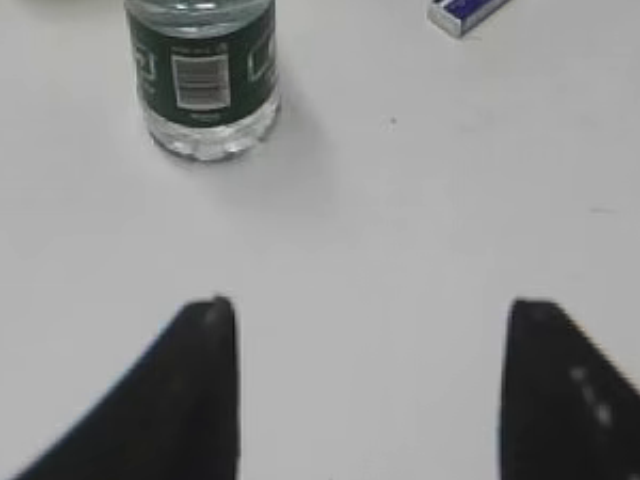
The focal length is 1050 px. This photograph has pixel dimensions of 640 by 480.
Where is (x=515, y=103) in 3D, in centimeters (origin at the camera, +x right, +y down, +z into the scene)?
(8.7, -6.0, 46.1)

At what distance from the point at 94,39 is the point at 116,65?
20 mm

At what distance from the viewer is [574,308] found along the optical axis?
40.4 centimetres

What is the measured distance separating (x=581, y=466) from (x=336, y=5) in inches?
16.78

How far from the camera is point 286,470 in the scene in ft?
1.21

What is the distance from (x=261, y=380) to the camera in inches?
15.21

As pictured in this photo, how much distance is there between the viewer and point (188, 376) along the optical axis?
0.327 feet

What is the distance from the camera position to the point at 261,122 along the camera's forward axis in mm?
434

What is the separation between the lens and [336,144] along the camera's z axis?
448mm

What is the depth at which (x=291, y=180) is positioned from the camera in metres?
0.44

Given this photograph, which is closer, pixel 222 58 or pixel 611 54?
pixel 222 58

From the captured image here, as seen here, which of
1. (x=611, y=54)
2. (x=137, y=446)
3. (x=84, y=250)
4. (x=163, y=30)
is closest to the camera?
(x=137, y=446)

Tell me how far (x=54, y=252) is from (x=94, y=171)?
4.1 centimetres

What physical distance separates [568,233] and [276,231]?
0.385 ft

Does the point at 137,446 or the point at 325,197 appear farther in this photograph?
the point at 325,197

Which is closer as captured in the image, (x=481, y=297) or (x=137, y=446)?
(x=137, y=446)

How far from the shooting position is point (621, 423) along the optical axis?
0.09m

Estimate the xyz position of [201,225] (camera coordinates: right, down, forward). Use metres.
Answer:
(-0.047, -0.006, 0.423)

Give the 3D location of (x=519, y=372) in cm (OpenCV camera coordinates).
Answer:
(2.0, 1.3, 10.9)

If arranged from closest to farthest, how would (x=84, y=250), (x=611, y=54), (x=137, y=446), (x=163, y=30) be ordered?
(x=137, y=446), (x=163, y=30), (x=84, y=250), (x=611, y=54)

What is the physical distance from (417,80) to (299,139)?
0.06 m

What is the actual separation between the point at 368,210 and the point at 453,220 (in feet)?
0.11

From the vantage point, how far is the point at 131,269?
1.351 ft
